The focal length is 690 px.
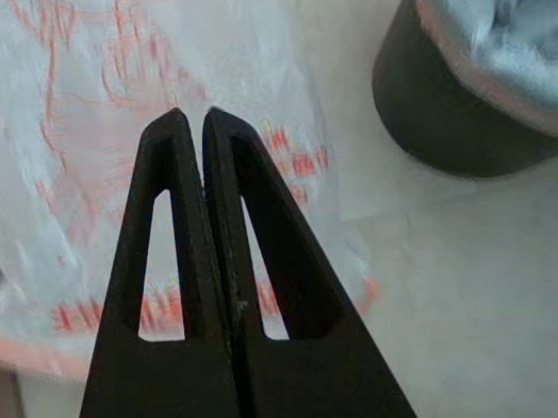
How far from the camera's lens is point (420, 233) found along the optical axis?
0.757 m

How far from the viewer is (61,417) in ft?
2.157

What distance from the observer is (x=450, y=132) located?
2.216 feet

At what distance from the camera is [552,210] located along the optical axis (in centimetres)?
77.4

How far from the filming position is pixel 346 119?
2.553 ft

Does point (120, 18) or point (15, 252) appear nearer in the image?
point (15, 252)

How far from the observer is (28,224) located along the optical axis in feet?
1.698

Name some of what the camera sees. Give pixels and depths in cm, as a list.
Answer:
- bin (445, 111): 64.9 cm

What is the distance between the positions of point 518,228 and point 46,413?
50.0 cm

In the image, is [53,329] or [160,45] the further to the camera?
[160,45]

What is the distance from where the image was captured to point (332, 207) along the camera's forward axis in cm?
67.8

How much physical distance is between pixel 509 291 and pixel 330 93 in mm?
266

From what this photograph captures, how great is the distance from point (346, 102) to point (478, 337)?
0.269 m

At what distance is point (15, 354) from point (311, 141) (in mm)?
326

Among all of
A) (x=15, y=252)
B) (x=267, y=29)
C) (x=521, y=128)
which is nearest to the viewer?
(x=15, y=252)

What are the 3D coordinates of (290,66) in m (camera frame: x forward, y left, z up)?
(0.712, -0.007, 0.142)

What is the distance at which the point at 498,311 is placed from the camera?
0.749 metres

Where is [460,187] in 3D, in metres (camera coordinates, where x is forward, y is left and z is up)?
(0.770, -0.177, 0.023)
